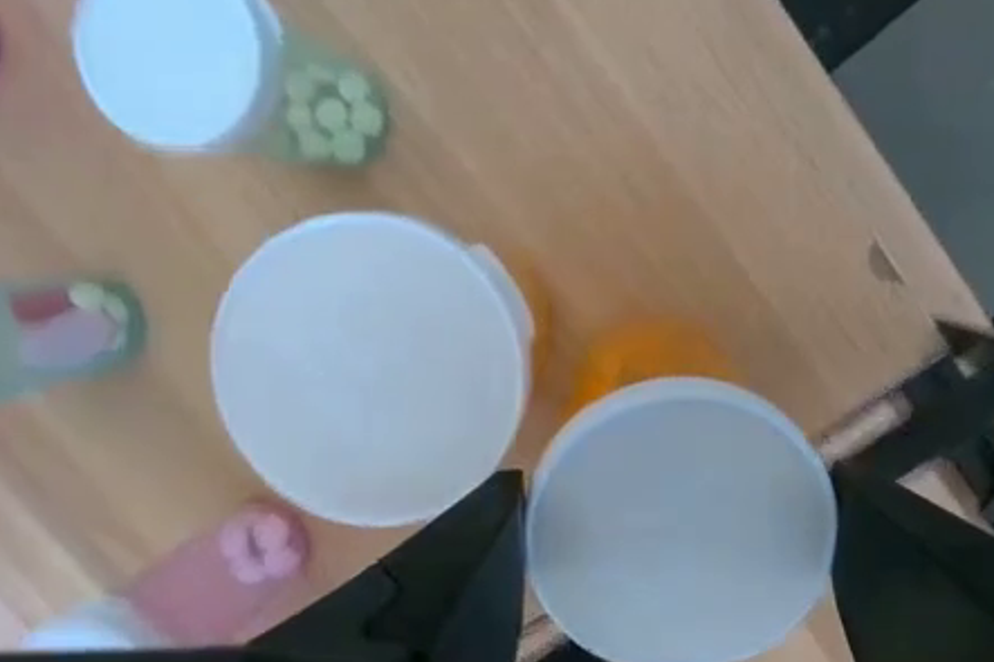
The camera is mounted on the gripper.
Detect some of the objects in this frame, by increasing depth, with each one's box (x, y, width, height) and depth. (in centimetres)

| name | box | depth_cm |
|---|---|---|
| pink flower-shaped object | [218, 509, 89, 77] | 33.8 |
| pink bottle | [25, 503, 282, 148] | 34.4 |

